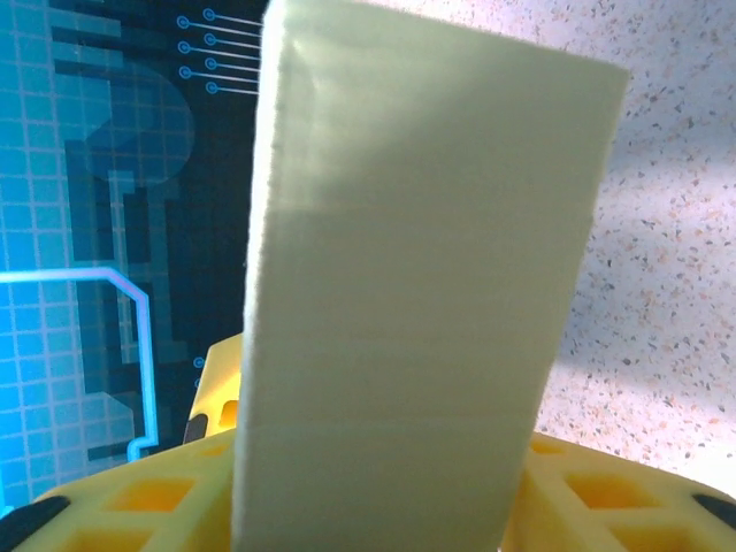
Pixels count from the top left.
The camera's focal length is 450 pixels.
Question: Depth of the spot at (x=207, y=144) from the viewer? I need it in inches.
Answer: 28.4

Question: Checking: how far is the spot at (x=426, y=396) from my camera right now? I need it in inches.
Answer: 2.4

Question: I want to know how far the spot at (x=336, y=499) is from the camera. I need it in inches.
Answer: 2.5

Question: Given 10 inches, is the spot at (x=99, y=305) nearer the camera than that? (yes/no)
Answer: No.

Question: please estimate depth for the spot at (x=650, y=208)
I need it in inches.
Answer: 7.9

